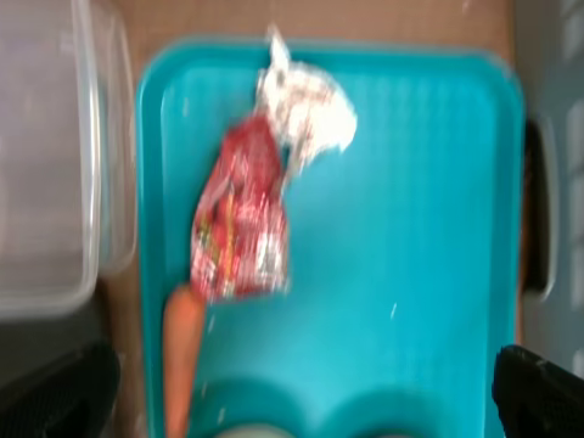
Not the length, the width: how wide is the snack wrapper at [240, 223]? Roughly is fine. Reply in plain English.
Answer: Around 61 mm across.
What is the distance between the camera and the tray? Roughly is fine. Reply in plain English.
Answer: Depth: 333 mm.
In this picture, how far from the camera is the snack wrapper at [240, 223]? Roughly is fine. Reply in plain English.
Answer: It's roughly 289 mm from the lens.
